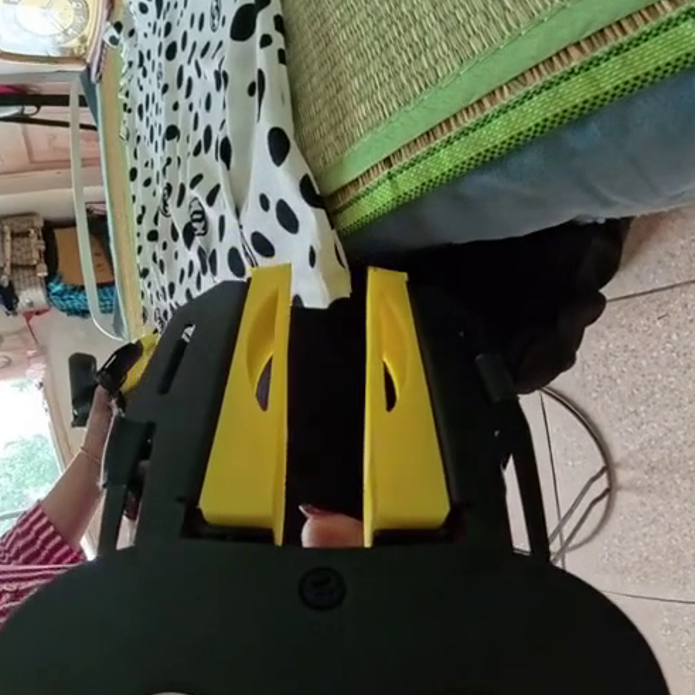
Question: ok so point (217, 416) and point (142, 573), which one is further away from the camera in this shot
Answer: point (217, 416)

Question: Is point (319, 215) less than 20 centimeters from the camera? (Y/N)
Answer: Y

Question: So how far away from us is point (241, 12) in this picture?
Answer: 15.8 centimeters

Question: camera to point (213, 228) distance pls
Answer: 23.9 centimeters

